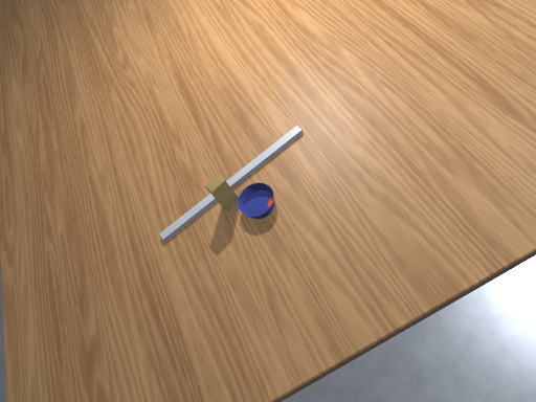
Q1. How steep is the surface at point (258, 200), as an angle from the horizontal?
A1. 0°.

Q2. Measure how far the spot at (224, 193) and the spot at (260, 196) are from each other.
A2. 57 millimeters.

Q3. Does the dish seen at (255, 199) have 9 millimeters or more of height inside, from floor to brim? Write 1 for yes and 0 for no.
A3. 1

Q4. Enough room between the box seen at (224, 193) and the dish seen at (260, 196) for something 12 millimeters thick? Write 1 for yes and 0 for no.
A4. 0

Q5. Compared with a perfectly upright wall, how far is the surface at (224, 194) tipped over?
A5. 0°.

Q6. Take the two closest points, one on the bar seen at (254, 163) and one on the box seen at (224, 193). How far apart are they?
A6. 10 millimeters.

